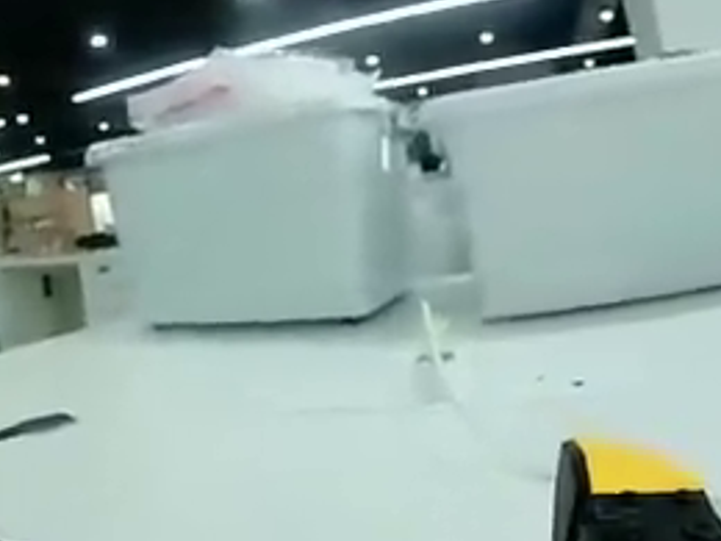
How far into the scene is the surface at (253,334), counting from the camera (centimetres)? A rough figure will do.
About 74 cm.
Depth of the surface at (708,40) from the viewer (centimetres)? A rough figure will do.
Roughly 221 cm from the viewpoint.
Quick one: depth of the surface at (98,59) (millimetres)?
The depth is 4922 mm.
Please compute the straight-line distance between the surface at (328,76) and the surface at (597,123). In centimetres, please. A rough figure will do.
roughly 39 cm
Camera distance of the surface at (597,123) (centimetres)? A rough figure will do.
Looks like 54 cm.
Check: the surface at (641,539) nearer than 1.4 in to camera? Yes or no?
no
